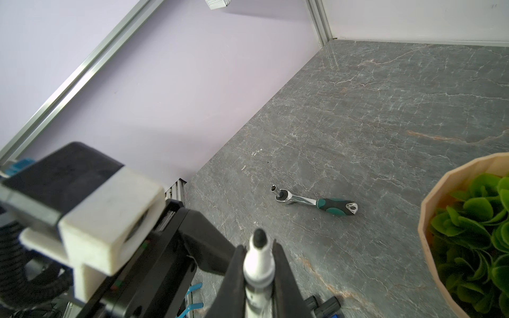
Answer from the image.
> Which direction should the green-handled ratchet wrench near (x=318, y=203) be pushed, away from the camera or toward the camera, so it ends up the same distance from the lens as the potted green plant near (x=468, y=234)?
Toward the camera
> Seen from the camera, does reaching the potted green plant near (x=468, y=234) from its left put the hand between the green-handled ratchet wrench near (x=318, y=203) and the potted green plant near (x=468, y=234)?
Yes
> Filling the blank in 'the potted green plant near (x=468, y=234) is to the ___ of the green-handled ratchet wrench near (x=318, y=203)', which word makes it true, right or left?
Right
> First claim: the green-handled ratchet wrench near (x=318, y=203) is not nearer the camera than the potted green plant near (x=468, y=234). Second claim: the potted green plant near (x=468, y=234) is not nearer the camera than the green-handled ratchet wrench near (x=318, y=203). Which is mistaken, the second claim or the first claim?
The second claim
